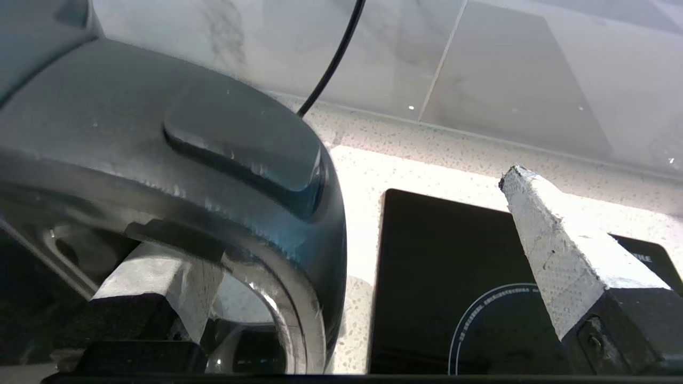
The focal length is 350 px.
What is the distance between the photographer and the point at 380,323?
12.31 inches

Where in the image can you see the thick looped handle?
(299, 234)

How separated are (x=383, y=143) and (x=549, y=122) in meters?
0.18

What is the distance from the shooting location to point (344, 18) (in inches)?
12.27

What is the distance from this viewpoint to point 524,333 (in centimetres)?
32.4

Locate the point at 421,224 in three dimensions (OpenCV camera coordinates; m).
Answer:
(0.087, 0.031, 0.378)

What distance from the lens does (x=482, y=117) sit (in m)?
0.37

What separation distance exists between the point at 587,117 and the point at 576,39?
9.5cm

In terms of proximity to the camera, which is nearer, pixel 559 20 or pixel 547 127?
pixel 559 20

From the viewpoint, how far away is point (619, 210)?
43.2cm

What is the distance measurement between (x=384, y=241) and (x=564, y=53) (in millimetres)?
242

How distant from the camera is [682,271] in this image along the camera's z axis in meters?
0.39

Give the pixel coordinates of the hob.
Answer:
[442, 266]

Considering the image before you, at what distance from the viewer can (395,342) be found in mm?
305

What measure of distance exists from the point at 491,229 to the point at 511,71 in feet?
0.55

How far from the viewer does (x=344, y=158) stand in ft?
1.35

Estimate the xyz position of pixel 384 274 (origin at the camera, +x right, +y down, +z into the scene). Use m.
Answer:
(0.042, 0.077, 0.341)
